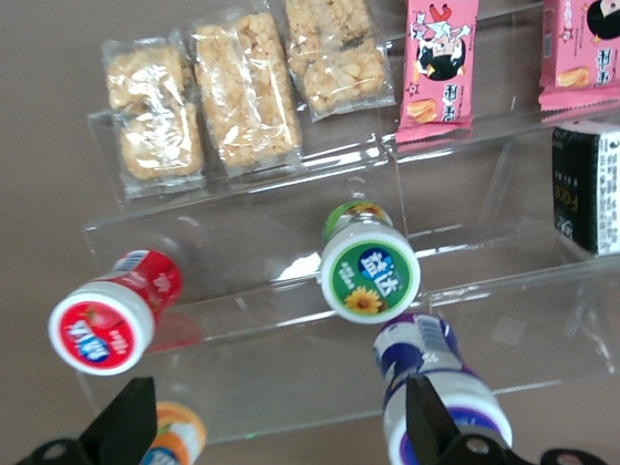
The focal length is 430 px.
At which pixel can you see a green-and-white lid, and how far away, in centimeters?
(370,274), 23.1 centimeters

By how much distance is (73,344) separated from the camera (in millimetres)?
247

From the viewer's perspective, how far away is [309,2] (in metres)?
0.324

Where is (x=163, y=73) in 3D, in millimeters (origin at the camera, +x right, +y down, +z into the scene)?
(-110, -120, 320)

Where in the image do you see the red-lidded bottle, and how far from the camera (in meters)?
(106, 322), 0.243 meters

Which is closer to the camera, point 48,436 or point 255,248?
point 255,248

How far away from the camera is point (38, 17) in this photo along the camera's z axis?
0.355 m

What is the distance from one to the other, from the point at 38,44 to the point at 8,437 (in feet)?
1.376

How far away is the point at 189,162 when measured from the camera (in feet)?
1.087

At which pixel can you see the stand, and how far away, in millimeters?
(285, 333), 360 millimeters

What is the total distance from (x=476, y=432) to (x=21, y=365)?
0.498 meters

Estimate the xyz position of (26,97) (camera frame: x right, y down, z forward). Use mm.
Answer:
(-250, -118, 372)

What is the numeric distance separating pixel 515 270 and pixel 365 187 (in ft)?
0.544

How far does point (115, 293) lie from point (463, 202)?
0.294m

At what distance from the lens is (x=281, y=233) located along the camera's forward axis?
1.296 feet

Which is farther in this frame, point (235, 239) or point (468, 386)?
point (235, 239)

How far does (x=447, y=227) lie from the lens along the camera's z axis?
15.44 inches

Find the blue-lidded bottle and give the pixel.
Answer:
(464, 393)

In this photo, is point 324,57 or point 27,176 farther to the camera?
point 27,176

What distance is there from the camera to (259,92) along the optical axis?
1.061 ft

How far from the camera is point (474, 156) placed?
14.73 inches
